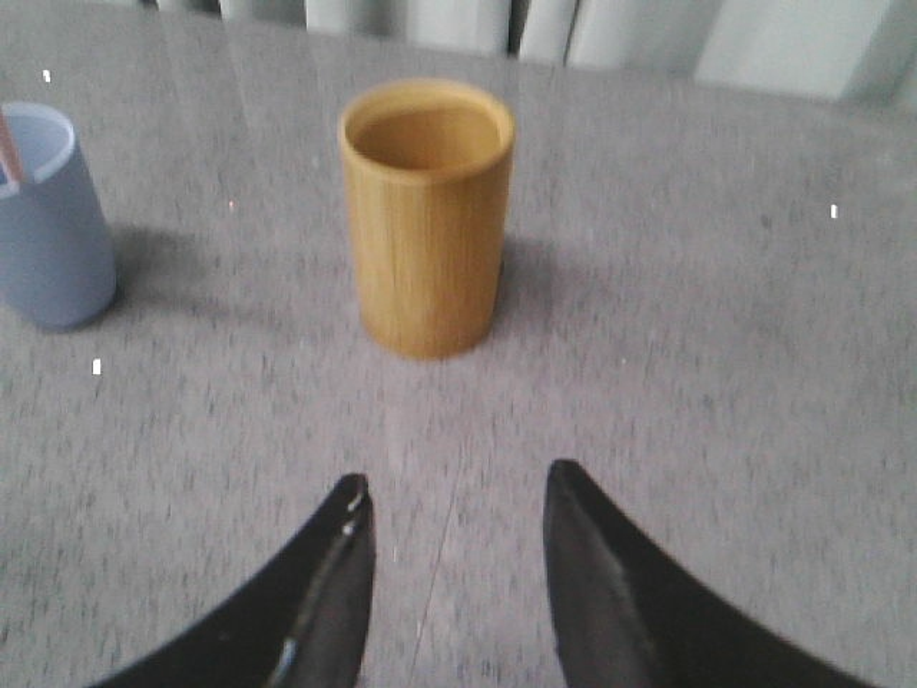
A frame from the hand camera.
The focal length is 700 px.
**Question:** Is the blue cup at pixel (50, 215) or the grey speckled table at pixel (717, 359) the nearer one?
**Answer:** The blue cup

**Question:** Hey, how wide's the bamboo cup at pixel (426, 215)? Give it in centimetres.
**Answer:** 7.4 cm

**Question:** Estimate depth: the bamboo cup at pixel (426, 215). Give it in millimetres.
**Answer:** 298 mm

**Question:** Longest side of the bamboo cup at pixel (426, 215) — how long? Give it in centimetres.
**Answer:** 14.3 cm

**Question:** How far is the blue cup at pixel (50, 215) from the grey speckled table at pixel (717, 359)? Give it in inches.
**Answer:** 13.9 in

